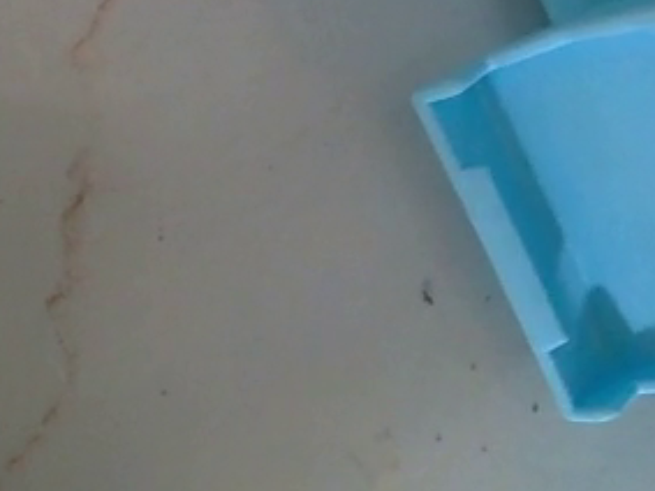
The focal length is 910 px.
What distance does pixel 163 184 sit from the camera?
10.9 centimetres

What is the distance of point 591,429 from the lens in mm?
130

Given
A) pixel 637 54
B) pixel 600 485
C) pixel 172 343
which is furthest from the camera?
pixel 600 485

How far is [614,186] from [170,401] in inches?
2.29

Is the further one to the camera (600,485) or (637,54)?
(600,485)

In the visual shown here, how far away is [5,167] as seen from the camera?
10.3 centimetres

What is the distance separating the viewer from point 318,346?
0.381 ft

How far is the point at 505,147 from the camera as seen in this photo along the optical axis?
0.363ft

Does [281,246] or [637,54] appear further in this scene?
[281,246]

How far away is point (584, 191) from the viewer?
0.107 meters

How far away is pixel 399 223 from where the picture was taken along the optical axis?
4.68 inches

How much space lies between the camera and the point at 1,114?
103mm

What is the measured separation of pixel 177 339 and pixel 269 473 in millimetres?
21

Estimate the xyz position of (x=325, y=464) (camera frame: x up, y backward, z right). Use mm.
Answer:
(-28, -117, 0)

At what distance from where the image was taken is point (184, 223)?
4.33 inches

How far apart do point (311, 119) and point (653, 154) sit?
42 mm

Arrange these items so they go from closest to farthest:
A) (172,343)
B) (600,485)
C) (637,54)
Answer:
(637,54)
(172,343)
(600,485)

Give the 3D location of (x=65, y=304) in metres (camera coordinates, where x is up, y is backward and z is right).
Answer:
(-0.007, -0.106, -0.030)

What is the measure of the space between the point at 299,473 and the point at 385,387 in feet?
0.051

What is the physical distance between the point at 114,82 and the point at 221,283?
27 mm

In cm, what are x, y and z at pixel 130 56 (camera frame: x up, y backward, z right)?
(2.2, -10.7, -2.3)

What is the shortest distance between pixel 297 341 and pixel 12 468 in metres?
0.036

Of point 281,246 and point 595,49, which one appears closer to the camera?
point 595,49
